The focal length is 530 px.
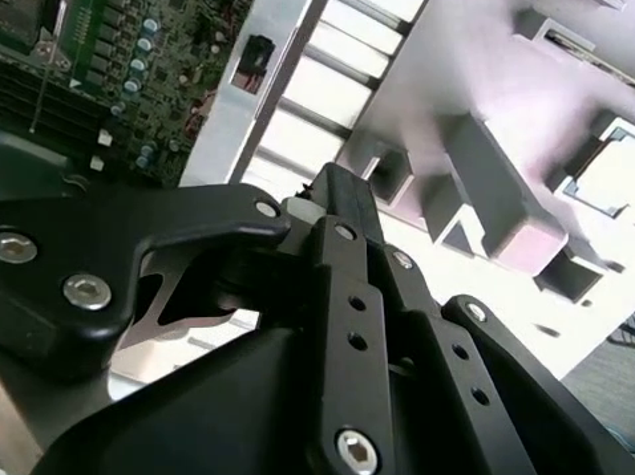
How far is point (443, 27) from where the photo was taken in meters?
0.328

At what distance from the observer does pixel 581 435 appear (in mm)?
92

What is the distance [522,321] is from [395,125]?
0.722ft

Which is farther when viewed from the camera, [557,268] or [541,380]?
[557,268]

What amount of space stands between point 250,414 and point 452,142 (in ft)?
1.070

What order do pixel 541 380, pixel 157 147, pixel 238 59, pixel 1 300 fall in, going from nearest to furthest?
pixel 1 300 < pixel 541 380 < pixel 238 59 < pixel 157 147

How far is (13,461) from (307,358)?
0.136ft

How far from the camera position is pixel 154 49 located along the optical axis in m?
0.320

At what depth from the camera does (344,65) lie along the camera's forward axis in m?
0.346

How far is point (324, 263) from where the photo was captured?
4.08 inches

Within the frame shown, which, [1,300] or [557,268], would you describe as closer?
[1,300]

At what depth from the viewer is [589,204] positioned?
0.379 meters

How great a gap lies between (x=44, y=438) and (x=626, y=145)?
386 millimetres

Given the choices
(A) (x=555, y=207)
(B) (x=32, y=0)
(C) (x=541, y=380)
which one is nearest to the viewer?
(C) (x=541, y=380)

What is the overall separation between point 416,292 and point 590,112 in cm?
30.6

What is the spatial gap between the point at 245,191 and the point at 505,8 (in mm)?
277

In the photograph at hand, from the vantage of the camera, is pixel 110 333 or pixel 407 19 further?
pixel 407 19

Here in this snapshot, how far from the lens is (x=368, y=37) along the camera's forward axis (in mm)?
337

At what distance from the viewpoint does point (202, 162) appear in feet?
0.651

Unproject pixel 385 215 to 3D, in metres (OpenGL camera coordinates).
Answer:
(0.052, 0.017, -0.408)

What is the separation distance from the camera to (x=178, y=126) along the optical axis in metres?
0.349

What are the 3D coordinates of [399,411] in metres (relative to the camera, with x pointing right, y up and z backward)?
(0.013, -0.028, -0.084)

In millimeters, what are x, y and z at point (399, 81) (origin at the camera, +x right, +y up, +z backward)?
(54, 103, -347)
